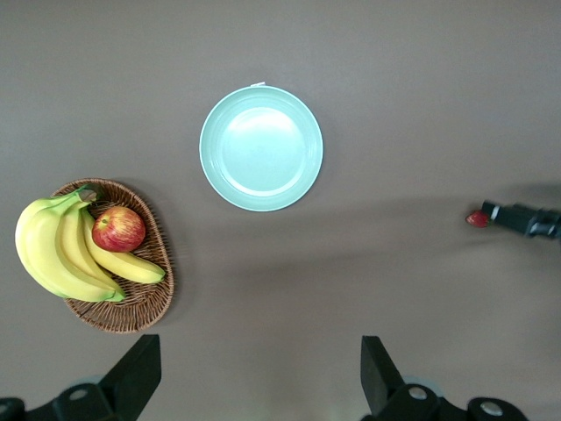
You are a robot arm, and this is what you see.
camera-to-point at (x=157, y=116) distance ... 55.9 cm
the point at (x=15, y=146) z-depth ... 57.4 cm
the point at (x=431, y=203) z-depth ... 57.5 cm
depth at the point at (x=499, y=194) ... 56.9 cm
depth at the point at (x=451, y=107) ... 54.4 cm
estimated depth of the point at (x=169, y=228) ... 59.5 cm
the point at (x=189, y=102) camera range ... 55.3 cm
